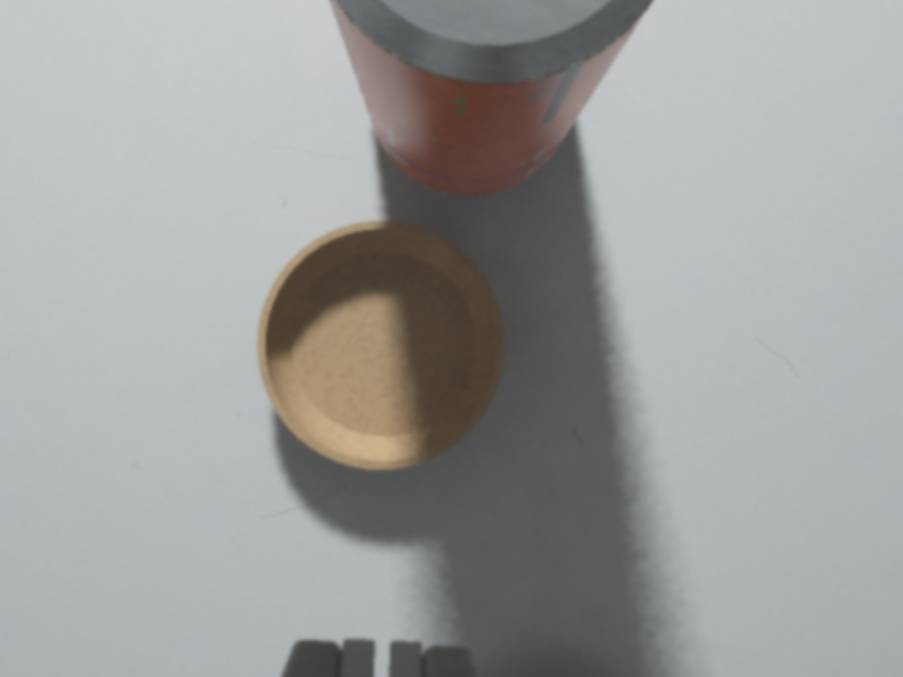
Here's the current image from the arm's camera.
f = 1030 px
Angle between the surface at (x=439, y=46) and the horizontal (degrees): 44
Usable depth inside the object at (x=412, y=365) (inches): 0.5
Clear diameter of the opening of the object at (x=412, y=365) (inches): 2.3
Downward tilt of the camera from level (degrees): 89
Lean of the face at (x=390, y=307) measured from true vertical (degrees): 90
